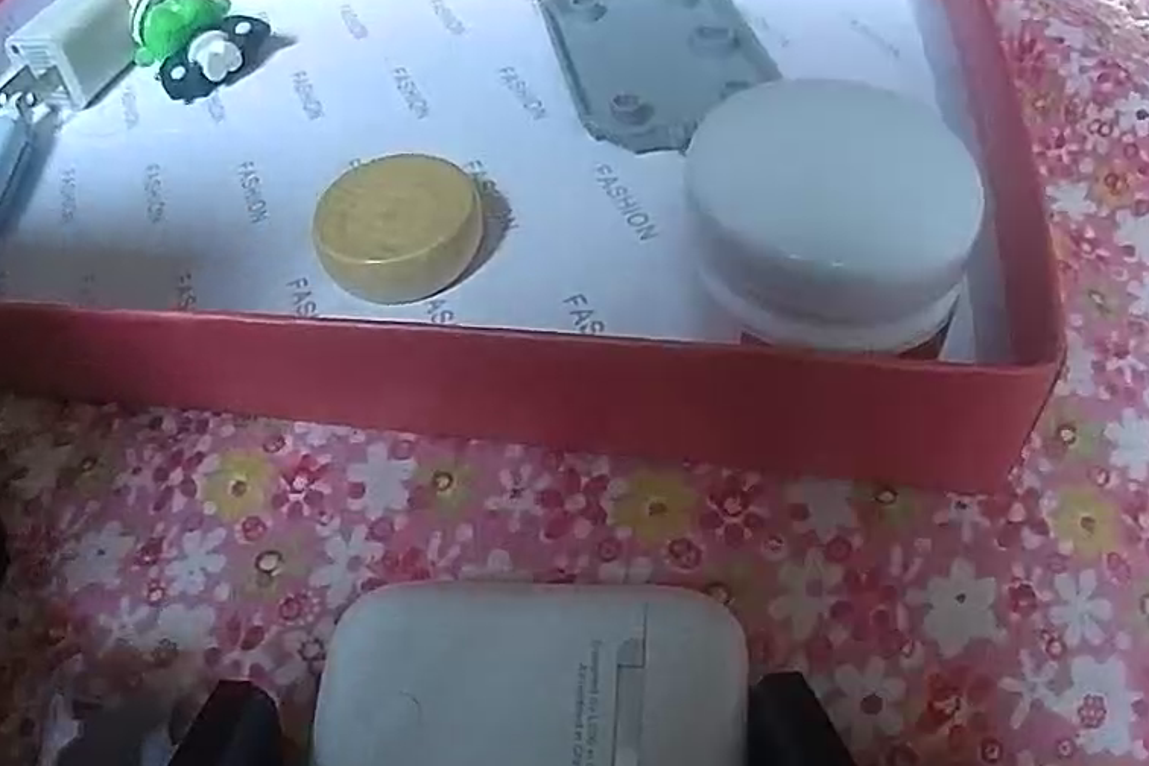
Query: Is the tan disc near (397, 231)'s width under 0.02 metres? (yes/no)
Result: no
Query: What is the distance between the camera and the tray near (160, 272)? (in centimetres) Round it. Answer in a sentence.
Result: From the viewpoint of this photo, the tray near (160, 272) is 18 centimetres away.
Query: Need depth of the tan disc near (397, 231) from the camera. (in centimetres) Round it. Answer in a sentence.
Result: From the lens, the tan disc near (397, 231) is about 16 centimetres away.
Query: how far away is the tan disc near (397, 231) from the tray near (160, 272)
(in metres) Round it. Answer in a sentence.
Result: Between the tray near (160, 272) and the tan disc near (397, 231), the distance is 0.06 metres.
